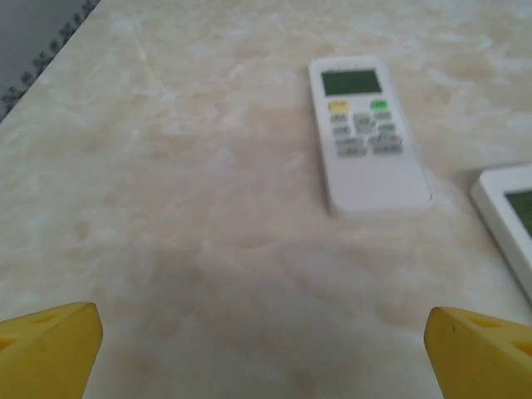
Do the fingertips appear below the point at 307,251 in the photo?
yes
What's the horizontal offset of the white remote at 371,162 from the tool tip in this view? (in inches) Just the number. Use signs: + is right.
2.4
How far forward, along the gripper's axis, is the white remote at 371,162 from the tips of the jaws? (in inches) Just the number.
4.2
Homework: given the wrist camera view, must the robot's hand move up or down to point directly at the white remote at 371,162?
up
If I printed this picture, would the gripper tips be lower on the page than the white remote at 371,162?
yes
